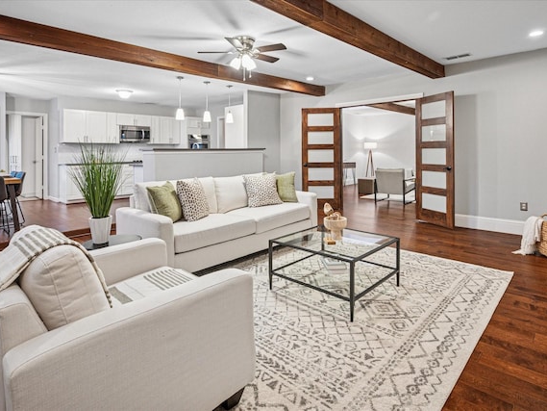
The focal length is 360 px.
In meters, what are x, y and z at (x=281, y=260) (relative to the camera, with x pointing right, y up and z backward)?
(0.08, -0.57, -3.73)

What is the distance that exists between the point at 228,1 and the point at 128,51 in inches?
69.3

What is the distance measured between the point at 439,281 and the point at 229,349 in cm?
231

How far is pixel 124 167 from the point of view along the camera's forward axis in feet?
28.4

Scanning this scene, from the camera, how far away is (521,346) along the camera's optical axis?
2.13 metres

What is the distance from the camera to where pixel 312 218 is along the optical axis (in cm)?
456

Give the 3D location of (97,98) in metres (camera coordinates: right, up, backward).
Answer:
(-4.03, 2.44, -8.21)

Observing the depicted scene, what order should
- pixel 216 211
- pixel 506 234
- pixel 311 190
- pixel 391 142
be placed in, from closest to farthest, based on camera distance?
pixel 216 211 < pixel 506 234 < pixel 311 190 < pixel 391 142

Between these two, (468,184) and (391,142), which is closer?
(468,184)

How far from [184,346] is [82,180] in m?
1.92

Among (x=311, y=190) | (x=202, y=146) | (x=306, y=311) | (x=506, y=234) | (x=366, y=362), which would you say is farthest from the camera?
(x=202, y=146)

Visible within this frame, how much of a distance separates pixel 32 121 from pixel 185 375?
360 inches

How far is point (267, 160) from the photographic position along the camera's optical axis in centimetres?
745

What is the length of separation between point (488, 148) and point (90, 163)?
507 centimetres

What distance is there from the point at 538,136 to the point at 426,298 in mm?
3382

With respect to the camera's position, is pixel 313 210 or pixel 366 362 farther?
pixel 313 210

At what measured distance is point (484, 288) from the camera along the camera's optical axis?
9.80 ft

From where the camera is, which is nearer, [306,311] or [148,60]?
[306,311]

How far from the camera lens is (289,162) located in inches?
296

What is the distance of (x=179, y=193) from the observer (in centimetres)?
360

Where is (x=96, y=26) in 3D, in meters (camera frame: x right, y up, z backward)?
(-1.80, 1.82, -3.64)

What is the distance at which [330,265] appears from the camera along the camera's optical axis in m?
3.02

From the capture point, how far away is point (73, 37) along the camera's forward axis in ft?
12.4
